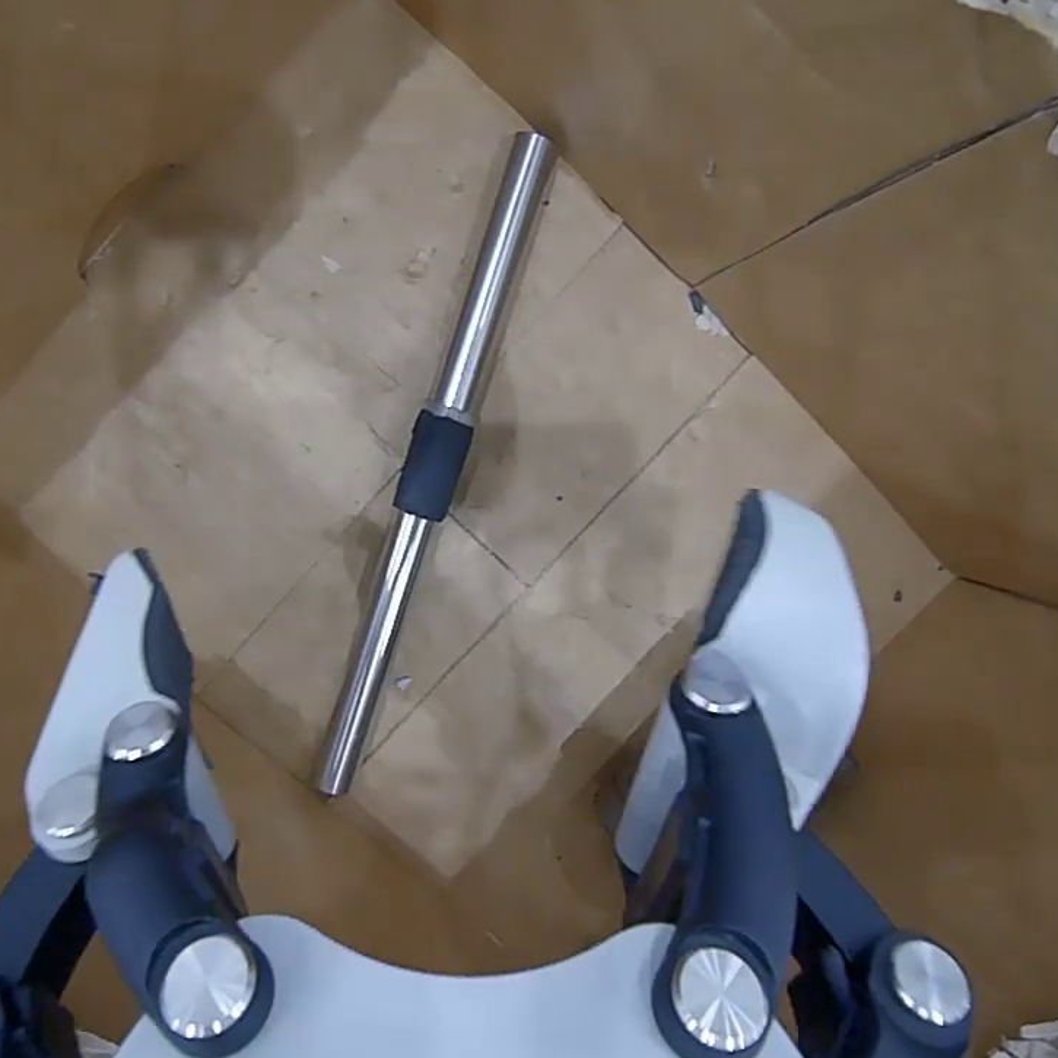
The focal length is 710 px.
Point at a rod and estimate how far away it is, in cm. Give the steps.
Location: (442, 431)
Edges: (333, 795), (533, 132)
Apparent span = sqrt((533 - 333)**2 + (795 - 132)**2) = 693 px
Real span ~ 23.1 cm
Depth = focal length * real span / apparent span = 710 * 23.1 / 693 = 23.7 cm
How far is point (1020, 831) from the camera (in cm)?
16.6
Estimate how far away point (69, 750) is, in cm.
8.6
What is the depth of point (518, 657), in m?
0.25
